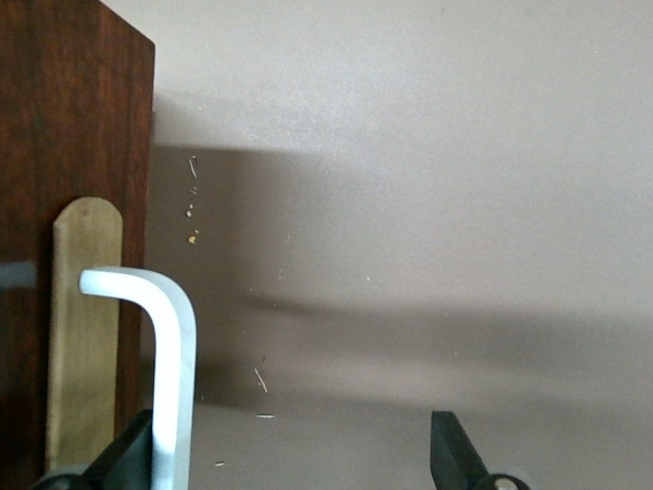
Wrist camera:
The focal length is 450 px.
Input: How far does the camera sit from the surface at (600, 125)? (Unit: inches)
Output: Somewhere near 9.7 inches.
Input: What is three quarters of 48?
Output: Three quarters of 48 is 36.
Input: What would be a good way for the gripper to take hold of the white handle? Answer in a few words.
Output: Close the jaws around its straight bar.
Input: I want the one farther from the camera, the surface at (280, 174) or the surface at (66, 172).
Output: Looks like the surface at (280, 174).
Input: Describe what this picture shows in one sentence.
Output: A bent white handle on a light wooden plate is fixed to a dark reddish-brown wooden piece, with the dark jaws of a gripper at the bottom and a plain greyish surface dotted with small bits of debris behind.
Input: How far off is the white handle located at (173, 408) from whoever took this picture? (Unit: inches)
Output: The depth is 5.3 inches.
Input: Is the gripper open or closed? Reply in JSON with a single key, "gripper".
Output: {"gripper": "open"}
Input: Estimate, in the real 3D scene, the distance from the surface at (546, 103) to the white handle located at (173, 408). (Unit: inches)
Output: About 9.6 inches.
